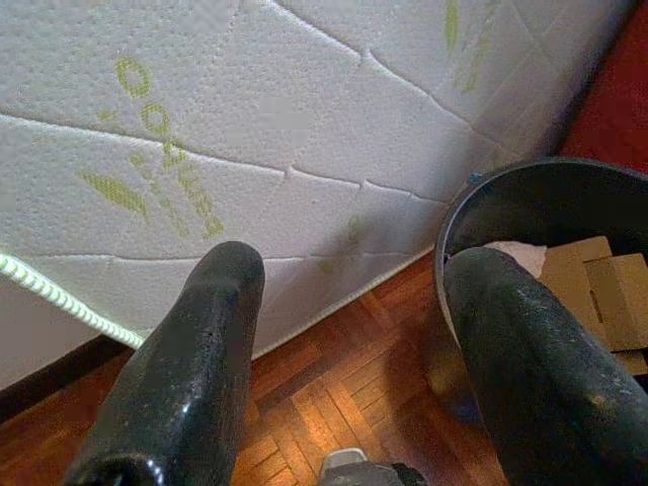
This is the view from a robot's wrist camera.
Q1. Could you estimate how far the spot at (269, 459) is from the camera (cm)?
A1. 57.7 cm.

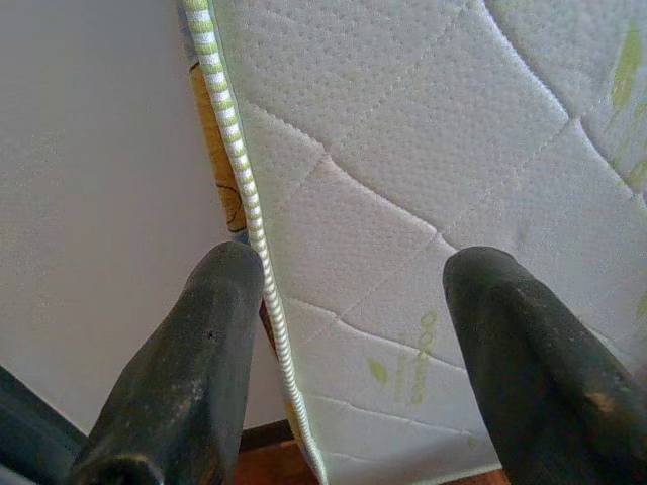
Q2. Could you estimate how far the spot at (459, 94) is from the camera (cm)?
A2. 18.7 cm.

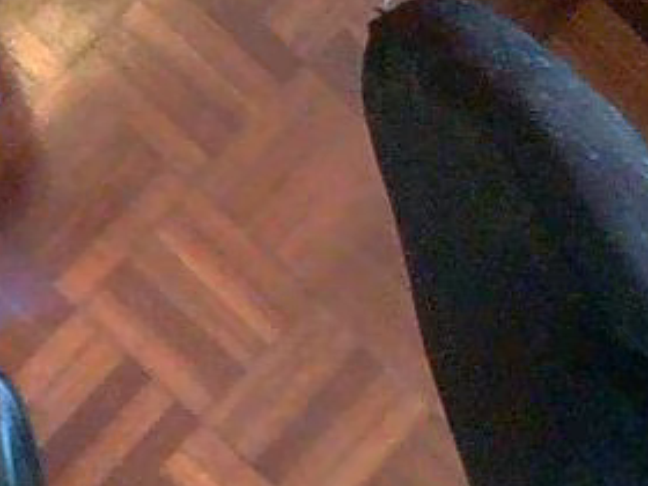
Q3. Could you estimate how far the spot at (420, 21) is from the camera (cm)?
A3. 9.0 cm.

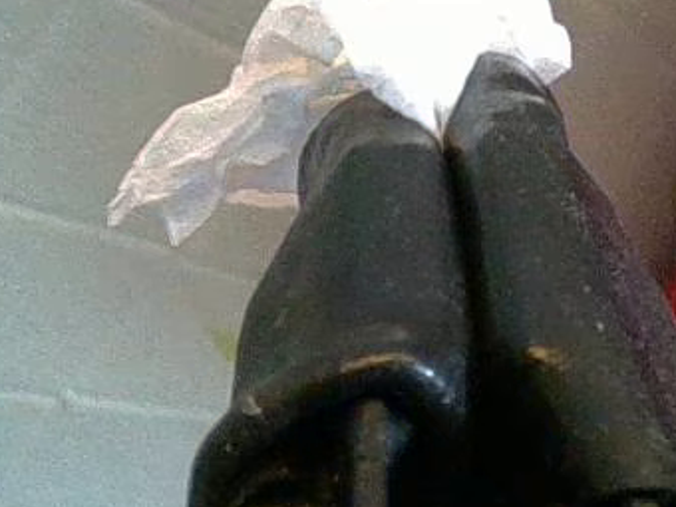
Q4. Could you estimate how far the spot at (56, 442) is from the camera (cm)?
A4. 41.5 cm.

